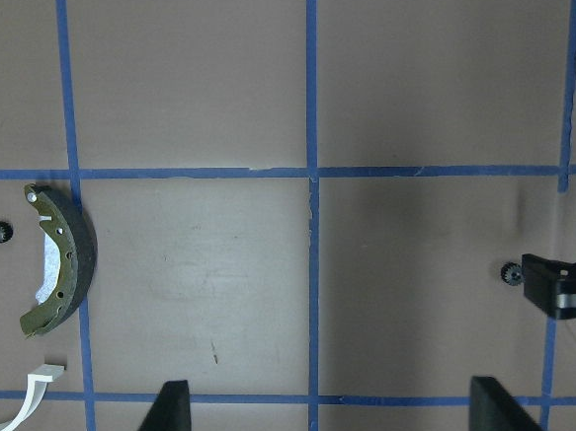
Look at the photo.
The estimated depth of the spot at pixel (278, 210) from the camera is 45.6 cm.
The estimated depth of the spot at pixel (384, 126) from the camera is 44.0 cm.
The estimated depth of the spot at pixel (21, 6) from the camera is 44.1 cm.
The estimated depth of the spot at pixel (522, 250) from the camera is 45.0 cm.
